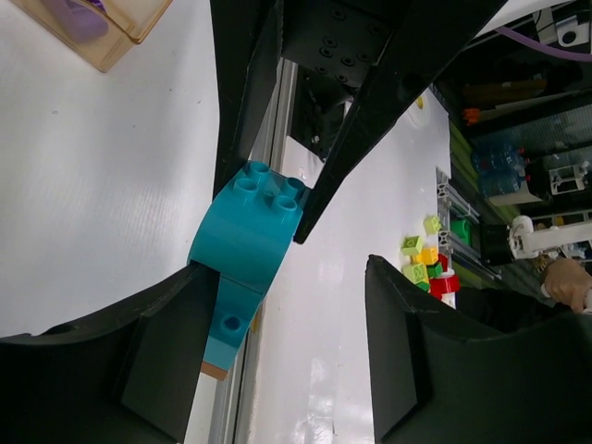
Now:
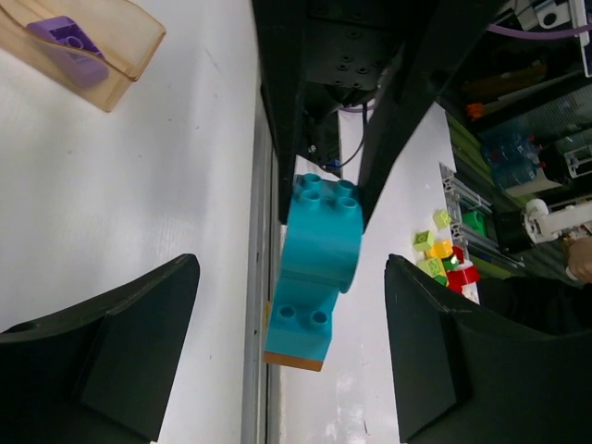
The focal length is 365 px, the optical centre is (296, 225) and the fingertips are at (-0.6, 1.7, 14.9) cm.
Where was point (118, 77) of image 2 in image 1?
[119, 35]
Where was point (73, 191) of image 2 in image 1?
[56, 156]
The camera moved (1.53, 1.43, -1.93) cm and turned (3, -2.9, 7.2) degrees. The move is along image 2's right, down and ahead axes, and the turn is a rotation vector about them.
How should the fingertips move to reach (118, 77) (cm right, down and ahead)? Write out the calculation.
Match in image 1: (119, 35)
Lens distortion: small
Corrected for the turn = (119, 35) rotated by (-3, 2.9, -7.2) degrees = (125, 84)
Shift in x = 125 - 118 = 7 px, too small to triangulate
Estimated depth ≈ 30.6 cm
Right of the camera ≈ -15.1 cm
Down from the camera ≈ -12.6 cm
From the fingertips = (right, down, depth) - fingertips = (-15.1, -12.6, 30.6) - (-0.6, 1.7, 14.9) = (-14.5, -14.3, 15.7) cm
Is that point where the fingertips would close? no
